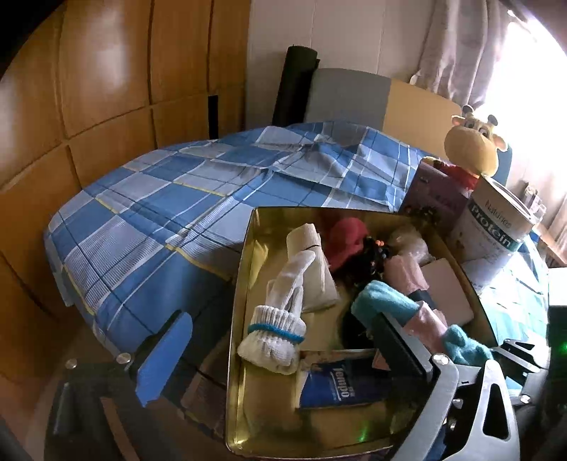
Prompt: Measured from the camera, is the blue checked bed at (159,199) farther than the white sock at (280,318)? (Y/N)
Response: Y

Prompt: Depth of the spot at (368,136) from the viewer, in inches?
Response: 24.8

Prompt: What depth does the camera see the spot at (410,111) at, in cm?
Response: 71.4

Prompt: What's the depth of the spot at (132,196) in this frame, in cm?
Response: 39.5

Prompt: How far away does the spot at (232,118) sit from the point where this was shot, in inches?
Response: 45.3

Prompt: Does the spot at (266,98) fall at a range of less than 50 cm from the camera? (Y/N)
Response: N

